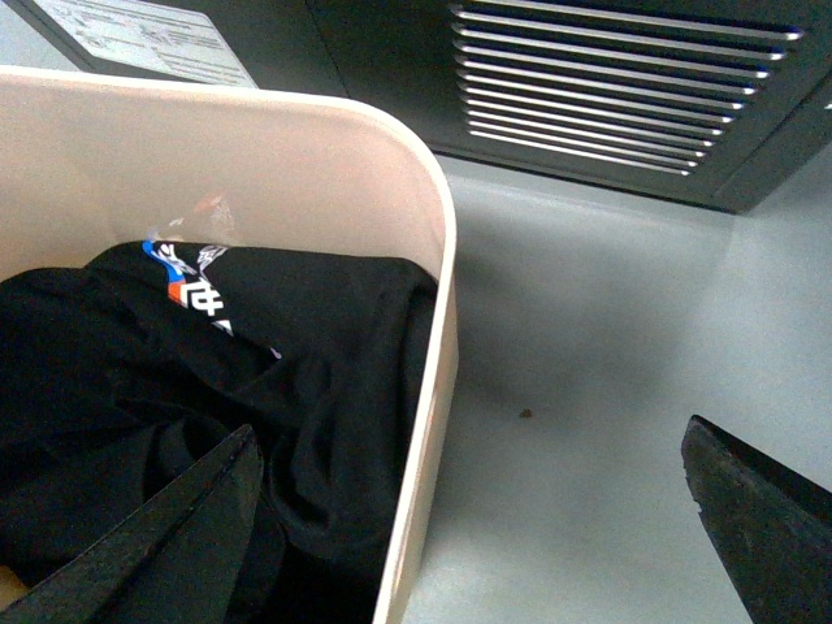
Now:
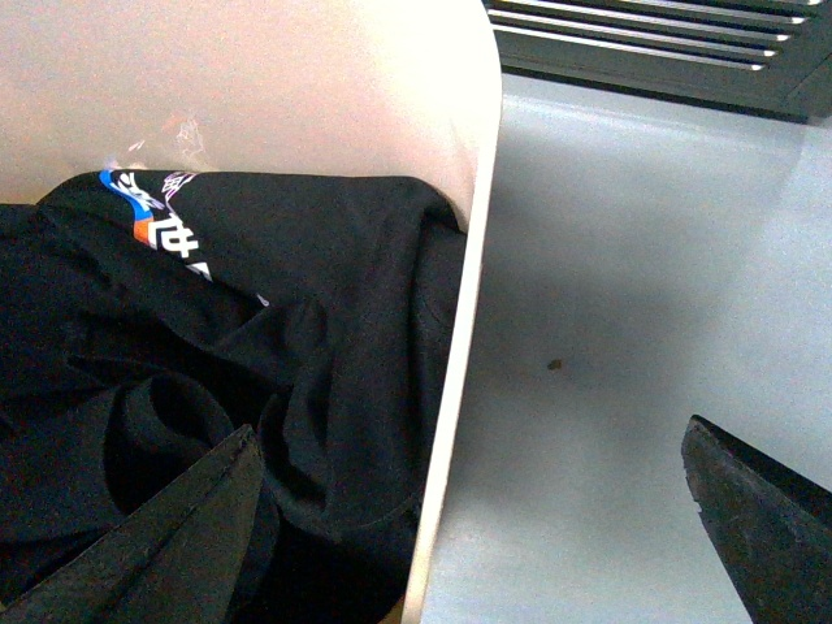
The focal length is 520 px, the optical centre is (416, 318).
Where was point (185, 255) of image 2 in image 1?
[211, 313]
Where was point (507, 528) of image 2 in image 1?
[484, 559]
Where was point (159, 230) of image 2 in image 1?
[189, 291]
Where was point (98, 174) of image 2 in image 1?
[141, 244]
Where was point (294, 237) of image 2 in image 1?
[307, 303]
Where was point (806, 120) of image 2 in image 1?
[733, 211]
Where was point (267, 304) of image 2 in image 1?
[280, 358]
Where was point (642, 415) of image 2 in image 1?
[602, 459]
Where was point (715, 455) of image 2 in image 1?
on the gripper
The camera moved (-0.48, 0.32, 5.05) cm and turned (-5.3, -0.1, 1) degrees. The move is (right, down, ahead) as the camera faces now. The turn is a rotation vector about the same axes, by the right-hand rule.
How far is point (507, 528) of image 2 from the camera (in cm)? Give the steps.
Match in image 1: (484, 559)
Lens distortion: small
With the camera's turn undone = (484, 559) rotated by (5.3, 0.1, -1) degrees = (486, 502)
Parallax in y = 502 − 528 = -26 px
Pixels from centre = 502 − 318 = 184 px
Depth = (focal length × move down − pixels from centre × move ahead) ÷ parallax = (520 × 0.32 − 184 × 5.05) ÷ (-26) = (166.4 − 929.2) ÷ (-26) = -762.8 ÷ (-26) = 29.3 cm
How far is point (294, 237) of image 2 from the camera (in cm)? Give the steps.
Match in image 1: (307, 303)
Lens distortion: small
With the camera's turn undone = (307, 303) rotated by (5.3, 0.1, -1) degrees = (307, 257)
Parallax in y = 257 − 237 = 20 px
Pixels from centre = 257 − 318 = -61 px
Depth = (focal length × move down − pixels from centre × move ahead) ÷ parallax = (520 × 0.32 − (-61) × 5.05) ÷ 20 = (166.4 − (-308.05)) ÷ 20 = 474.45 ÷ 20 = 23.7 cm
